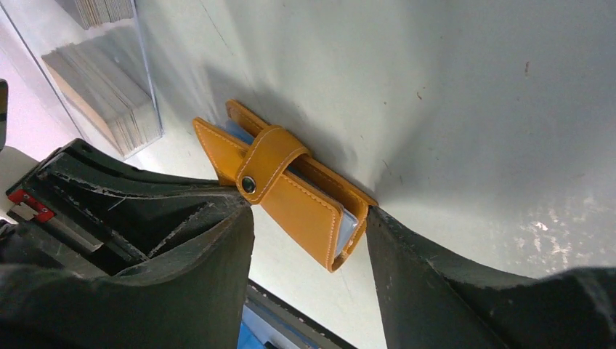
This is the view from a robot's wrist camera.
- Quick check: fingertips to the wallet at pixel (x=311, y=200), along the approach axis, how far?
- 0.7 centimetres
